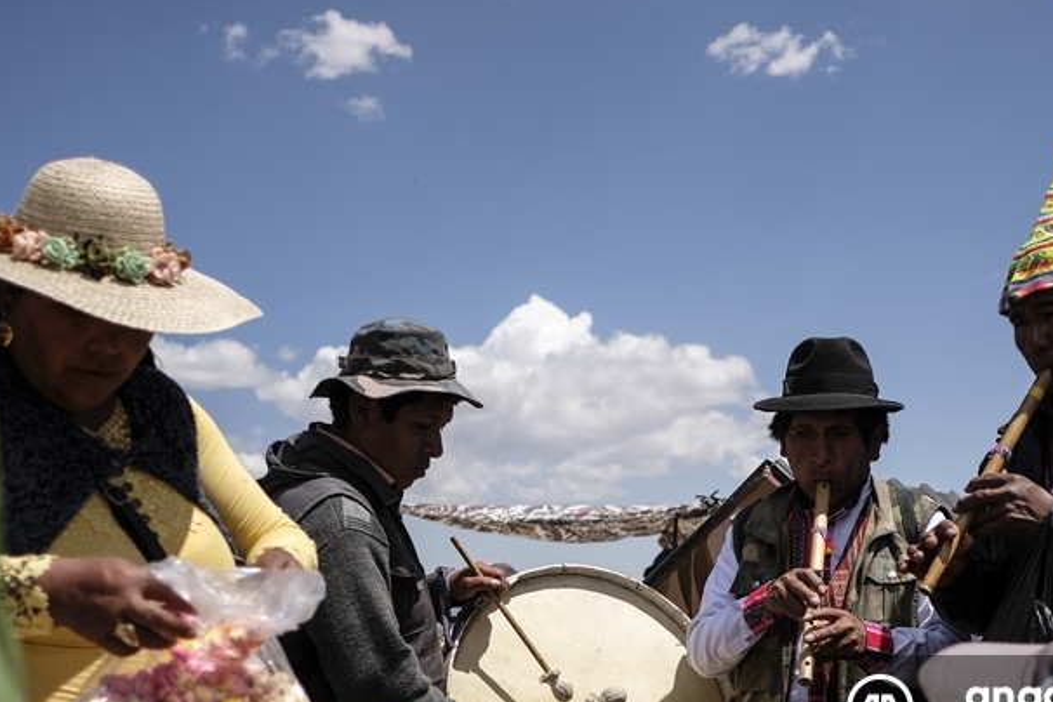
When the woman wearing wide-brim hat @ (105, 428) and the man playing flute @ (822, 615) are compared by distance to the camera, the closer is the woman wearing wide-brim hat.
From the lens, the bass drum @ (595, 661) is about 435 centimetres away.
